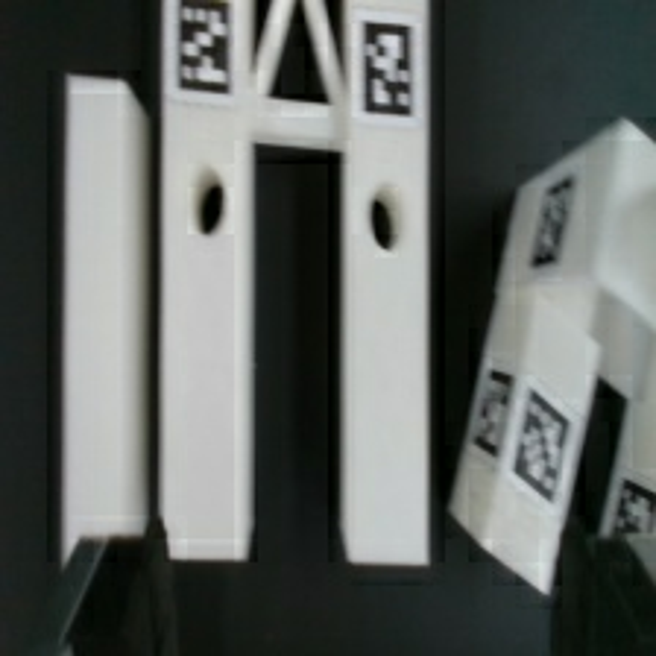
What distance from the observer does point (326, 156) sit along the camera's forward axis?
208 mm

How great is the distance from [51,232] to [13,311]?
0.080ft

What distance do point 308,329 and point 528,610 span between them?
0.125 metres

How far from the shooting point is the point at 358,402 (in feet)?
0.586

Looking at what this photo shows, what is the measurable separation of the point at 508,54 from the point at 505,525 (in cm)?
12.1

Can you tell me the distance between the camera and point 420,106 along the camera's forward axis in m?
0.182

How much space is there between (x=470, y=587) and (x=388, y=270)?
0.311 ft

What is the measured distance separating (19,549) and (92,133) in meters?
0.105

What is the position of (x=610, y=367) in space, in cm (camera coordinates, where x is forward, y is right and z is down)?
(21.8, 13.0, 1.2)

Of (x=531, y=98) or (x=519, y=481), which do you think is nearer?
(x=519, y=481)

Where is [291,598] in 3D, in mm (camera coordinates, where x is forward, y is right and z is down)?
(205, -18, 69)

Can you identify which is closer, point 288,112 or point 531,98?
point 288,112

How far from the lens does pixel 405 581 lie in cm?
21.0

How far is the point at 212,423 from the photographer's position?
0.173 meters

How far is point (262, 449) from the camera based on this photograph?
0.205 meters

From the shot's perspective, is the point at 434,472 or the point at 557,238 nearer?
the point at 557,238

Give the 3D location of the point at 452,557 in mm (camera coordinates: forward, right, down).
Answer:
(211, 55, 60)

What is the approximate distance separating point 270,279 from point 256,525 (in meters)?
0.062

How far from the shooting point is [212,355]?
0.569 ft

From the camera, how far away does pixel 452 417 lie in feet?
0.695

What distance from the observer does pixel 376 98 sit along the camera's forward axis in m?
0.180
